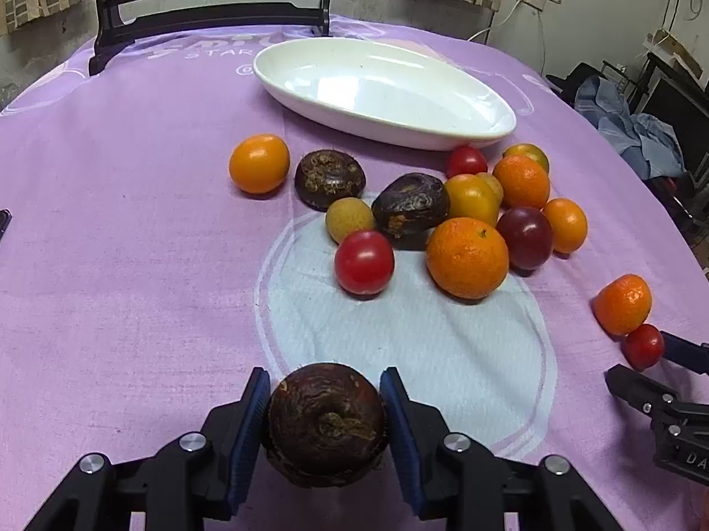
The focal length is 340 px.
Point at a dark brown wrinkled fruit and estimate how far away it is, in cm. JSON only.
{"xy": [323, 426], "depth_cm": 9.6}
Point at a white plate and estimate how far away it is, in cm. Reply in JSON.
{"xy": [373, 90], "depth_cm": 30.6}
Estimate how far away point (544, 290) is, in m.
0.18
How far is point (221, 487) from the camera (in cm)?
6.7
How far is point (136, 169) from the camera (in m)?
0.20
